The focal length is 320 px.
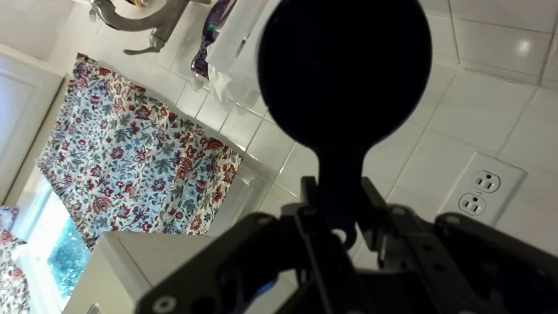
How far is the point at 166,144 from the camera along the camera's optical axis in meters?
0.792

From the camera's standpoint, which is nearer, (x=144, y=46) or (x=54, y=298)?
(x=144, y=46)

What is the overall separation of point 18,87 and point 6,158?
13.47 inches

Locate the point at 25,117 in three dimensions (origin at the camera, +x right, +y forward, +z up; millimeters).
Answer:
(-1113, 1394, 176)

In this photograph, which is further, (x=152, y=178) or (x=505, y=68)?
(x=152, y=178)

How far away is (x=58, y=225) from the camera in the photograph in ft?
4.377

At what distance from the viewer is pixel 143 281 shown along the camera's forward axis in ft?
1.229

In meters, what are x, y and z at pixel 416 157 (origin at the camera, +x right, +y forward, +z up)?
(0.234, 0.547, 0.000)

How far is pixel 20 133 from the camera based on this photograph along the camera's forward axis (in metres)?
1.416

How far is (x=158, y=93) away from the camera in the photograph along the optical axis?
3.263ft

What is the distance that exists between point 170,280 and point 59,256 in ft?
5.140

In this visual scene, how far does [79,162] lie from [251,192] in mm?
734

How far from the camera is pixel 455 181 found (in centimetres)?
50.7

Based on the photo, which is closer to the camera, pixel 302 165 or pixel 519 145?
pixel 519 145

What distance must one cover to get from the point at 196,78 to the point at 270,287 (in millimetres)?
728

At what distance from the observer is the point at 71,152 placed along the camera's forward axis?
1121 millimetres

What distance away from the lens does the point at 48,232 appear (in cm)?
137.0
